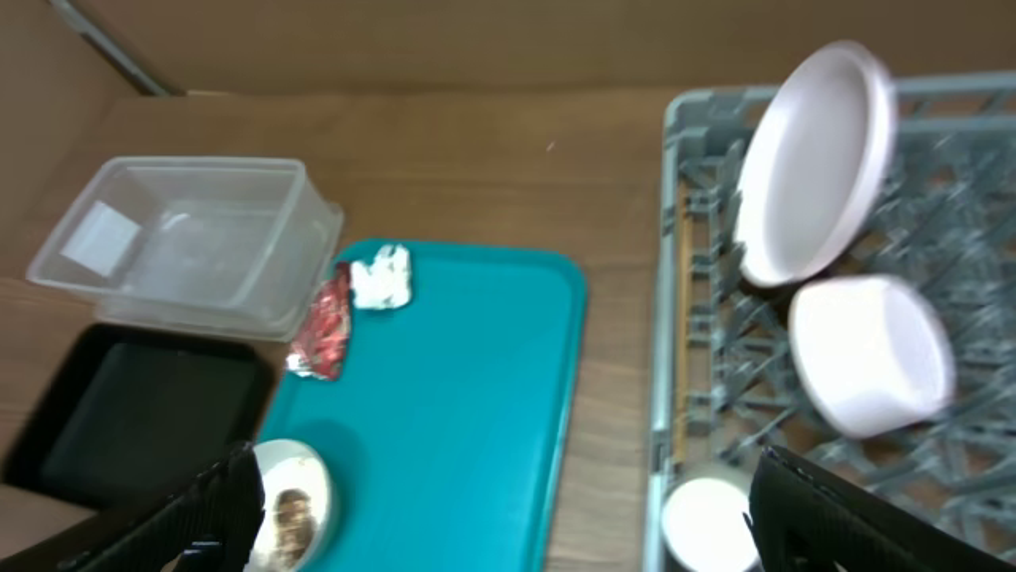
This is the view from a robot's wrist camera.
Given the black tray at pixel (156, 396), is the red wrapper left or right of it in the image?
Right
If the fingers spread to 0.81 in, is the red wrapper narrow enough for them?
No
